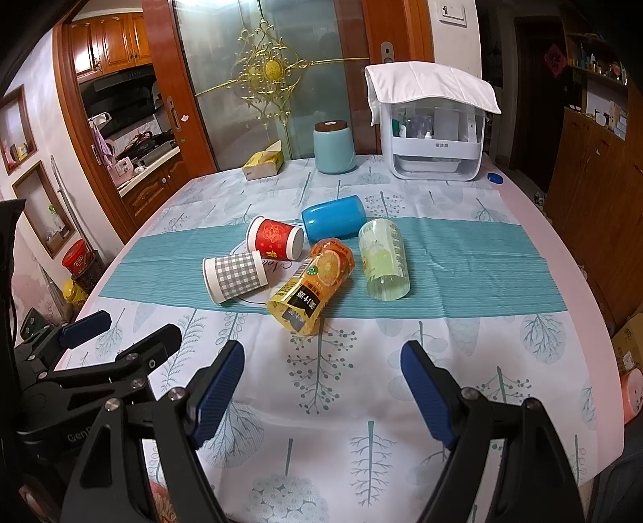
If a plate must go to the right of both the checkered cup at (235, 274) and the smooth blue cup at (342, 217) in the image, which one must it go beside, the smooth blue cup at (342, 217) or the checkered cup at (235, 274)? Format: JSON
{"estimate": "the smooth blue cup"}
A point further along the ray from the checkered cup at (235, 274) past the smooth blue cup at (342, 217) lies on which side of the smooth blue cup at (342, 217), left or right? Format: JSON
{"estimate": "right"}
